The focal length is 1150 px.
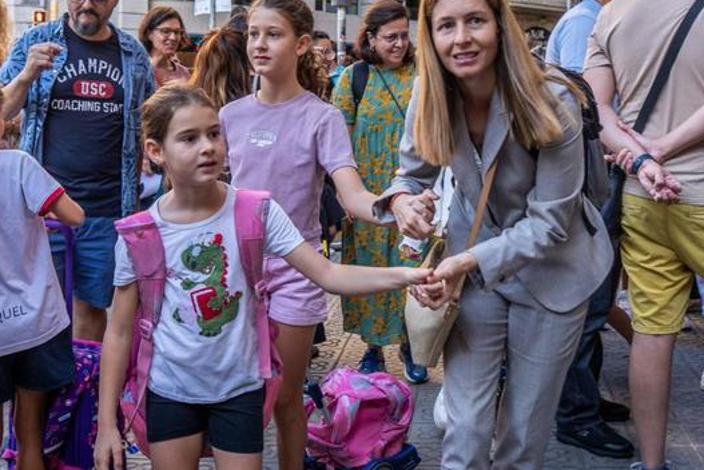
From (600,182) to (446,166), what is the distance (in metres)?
0.62

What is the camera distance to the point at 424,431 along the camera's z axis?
5.91 metres

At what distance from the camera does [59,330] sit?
3.96 meters

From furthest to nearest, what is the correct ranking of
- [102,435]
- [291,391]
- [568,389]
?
[568,389] → [291,391] → [102,435]

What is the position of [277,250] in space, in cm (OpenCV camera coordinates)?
(-23, 5, 358)

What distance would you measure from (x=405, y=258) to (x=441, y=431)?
241 cm

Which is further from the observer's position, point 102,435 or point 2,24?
point 2,24

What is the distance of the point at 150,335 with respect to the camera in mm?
3536

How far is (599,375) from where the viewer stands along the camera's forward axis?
6.28m

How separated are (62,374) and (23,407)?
0.62ft

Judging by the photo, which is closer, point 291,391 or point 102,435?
point 102,435

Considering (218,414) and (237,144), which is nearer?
(218,414)

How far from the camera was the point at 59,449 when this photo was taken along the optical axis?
427cm

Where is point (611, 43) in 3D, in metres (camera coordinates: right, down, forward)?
(1.03, -0.77, 4.82)

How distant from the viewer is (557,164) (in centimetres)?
351

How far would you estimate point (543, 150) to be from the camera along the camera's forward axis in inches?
138

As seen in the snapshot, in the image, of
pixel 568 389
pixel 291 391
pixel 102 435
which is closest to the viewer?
pixel 102 435

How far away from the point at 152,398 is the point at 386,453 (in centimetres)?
168

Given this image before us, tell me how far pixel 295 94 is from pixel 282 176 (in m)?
0.39

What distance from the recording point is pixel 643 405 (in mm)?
4678

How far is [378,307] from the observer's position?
5.77 metres

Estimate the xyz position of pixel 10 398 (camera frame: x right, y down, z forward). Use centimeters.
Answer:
(-121, 58, 394)

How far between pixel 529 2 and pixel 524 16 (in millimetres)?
756
